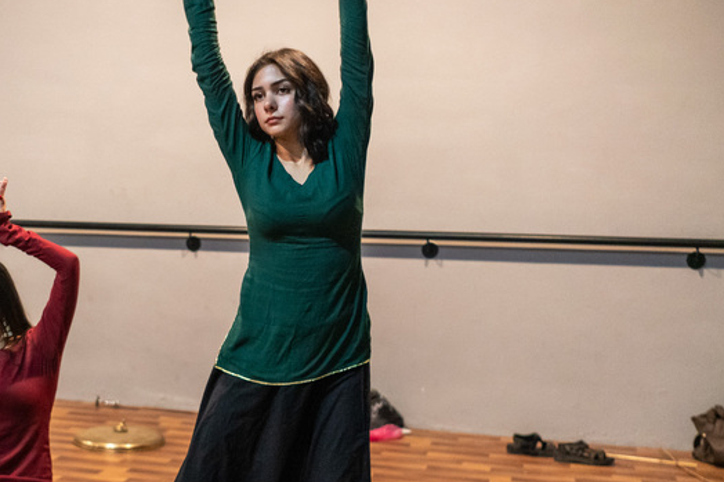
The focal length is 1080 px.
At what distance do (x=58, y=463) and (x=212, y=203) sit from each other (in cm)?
175

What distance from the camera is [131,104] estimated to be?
577cm

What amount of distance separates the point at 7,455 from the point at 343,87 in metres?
1.25

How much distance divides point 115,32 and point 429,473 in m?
2.91

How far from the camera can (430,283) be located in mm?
5495

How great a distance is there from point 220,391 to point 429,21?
3.46 m

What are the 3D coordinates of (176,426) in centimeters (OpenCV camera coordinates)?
(-93, 93, 531)

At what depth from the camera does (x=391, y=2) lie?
5.52 meters

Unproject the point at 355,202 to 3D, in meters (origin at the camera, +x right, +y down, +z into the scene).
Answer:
(-0.02, -0.08, 2.40)

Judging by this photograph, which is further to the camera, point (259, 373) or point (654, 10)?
point (654, 10)

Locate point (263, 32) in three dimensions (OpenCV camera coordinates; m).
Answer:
(-0.52, -1.07, 5.63)

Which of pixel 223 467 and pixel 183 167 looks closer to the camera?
pixel 223 467

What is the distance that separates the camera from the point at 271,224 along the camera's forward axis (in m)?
2.37

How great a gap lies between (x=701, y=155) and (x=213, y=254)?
2448mm

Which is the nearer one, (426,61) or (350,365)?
(350,365)

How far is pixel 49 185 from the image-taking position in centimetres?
589

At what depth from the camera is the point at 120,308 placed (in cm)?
582

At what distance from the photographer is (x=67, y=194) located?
231 inches

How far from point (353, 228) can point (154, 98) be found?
3.59 m

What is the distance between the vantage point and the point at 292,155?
2.45 metres

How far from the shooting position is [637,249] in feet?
17.4
